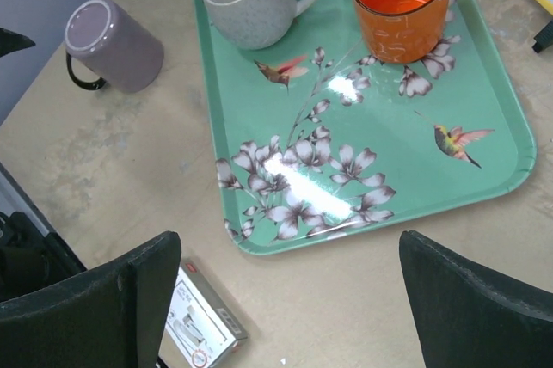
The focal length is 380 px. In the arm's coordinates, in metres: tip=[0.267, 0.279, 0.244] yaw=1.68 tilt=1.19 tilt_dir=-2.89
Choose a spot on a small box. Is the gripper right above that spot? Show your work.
Small box: pixel (201, 322)
Going straight down, the gripper lands at: (370, 276)
Offset right in the image ≈ -0.163 m
Offset up in the image ≈ -0.044 m
Image right, in the arm's axes = (cos(yaw), sin(yaw)) = (cos(1.68), sin(1.68)) = (-0.109, 0.994)
Image up, in the arm's axes = (-sin(yaw), cos(yaw)) = (-0.994, -0.109)
Move = offset right · image right + offset up · image up = -0.163 · (-0.109, 0.994) + (-0.044) · (-0.994, -0.109) = (0.062, -0.157) m
Goal = tip + move = (0.267, 0.279) + (0.062, -0.157) = (0.329, 0.122) m
Length of the move = √(0.062² + (-0.157)²) = 0.169 m
Lined up (within 0.02 m)? 0.169 ≥ 0.02, so no
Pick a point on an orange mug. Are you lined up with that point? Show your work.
Orange mug: pixel (400, 21)
Going straight down, the gripper lands at: (370, 276)
Offset right in the image ≈ 0.049 m
Offset up in the image ≈ 0.213 m
Image right, in the arm's axes = (cos(yaw), sin(yaw)) = (cos(1.68), sin(1.68)) = (-0.109, 0.994)
Image up, in the arm's axes = (-sin(yaw), cos(yaw)) = (-0.994, -0.109)
Move = offset right · image right + offset up · image up = 0.049 · (-0.109, 0.994) + 0.213 · (-0.994, -0.109) = (-0.217, 0.025) m
Goal = tip + move = (0.267, 0.279) + (-0.217, 0.025) = (0.050, 0.304) m
Length of the move = √((-0.217)² + 0.025²) = 0.218 m
Lined up (within 0.02 m)? 0.218 ≥ 0.02, so no
